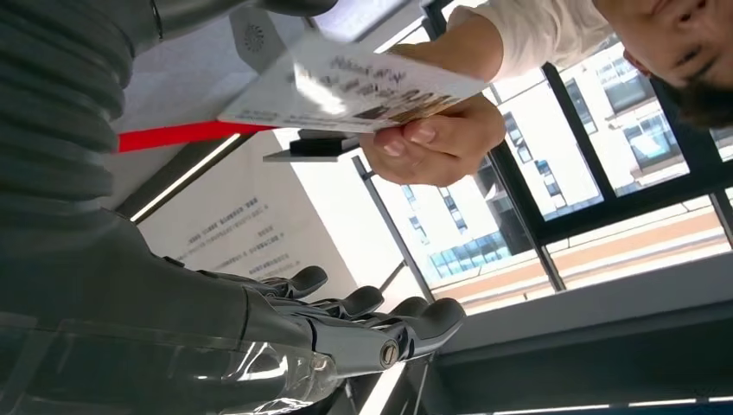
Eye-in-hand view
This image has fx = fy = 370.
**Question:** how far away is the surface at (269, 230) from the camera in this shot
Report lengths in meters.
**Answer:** 3.56 metres

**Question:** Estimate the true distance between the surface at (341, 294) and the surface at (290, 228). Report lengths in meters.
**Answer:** 0.76 metres

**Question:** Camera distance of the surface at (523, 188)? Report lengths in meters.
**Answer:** 3.45 metres

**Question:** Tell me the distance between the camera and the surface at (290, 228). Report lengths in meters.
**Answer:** 3.45 metres

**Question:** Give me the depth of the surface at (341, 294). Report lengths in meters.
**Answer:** 3.39 metres

